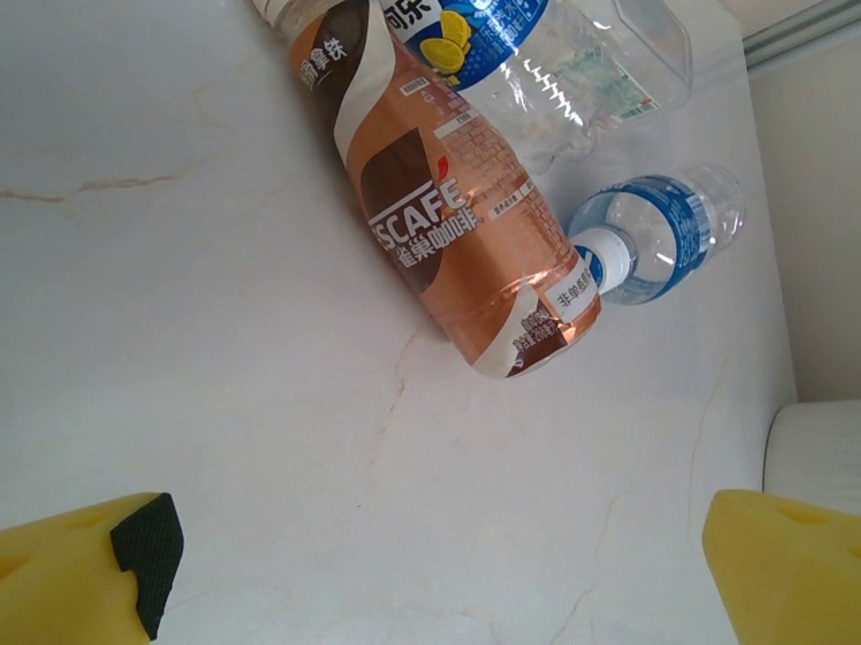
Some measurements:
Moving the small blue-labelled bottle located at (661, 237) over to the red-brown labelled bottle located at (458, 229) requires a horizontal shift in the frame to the left.
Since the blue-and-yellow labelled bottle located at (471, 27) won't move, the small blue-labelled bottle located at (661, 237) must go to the left in the image to meet it.
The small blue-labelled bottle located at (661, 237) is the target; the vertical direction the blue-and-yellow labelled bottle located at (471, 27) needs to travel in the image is down.
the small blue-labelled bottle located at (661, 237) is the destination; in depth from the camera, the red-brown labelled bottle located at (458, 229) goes farther
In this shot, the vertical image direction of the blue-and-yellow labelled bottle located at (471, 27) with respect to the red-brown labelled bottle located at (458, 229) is up.
